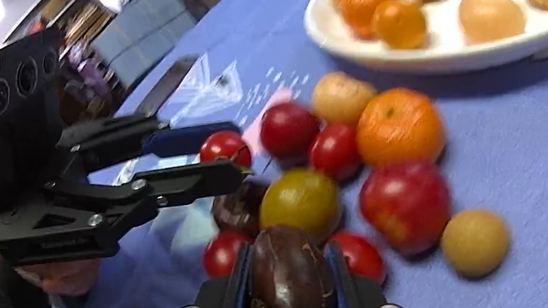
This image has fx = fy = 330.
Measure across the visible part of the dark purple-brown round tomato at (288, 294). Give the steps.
True size ≈ 2.5 cm
Edges: (248, 294), (334, 296)
Size in pixels = sqrt((334 - 248)^2 + (296 - 294)^2) = 86 px
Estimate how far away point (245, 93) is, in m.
0.314
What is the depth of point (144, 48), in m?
1.078
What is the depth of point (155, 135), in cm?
18.3
